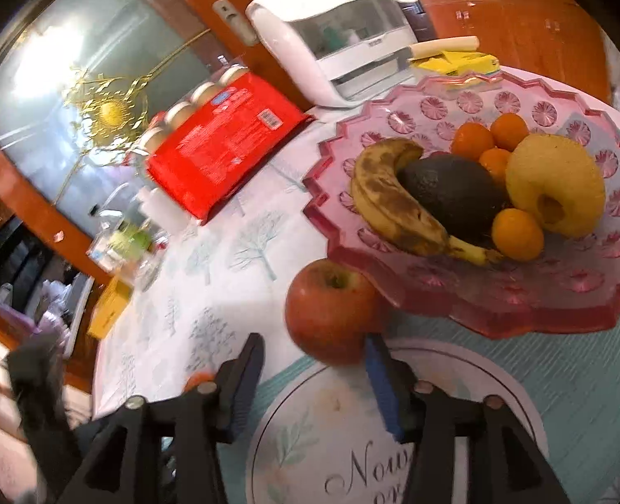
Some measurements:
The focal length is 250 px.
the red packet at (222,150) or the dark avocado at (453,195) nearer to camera dark avocado
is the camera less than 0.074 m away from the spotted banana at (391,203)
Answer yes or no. No
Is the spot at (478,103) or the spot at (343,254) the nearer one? spot at (343,254)
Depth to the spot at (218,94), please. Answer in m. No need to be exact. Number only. 0.37
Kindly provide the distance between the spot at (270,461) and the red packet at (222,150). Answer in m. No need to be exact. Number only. 0.43
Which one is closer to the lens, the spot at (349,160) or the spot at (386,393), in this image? spot at (386,393)
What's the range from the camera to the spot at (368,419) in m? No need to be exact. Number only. 0.13
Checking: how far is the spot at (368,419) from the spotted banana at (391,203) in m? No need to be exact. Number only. 0.13
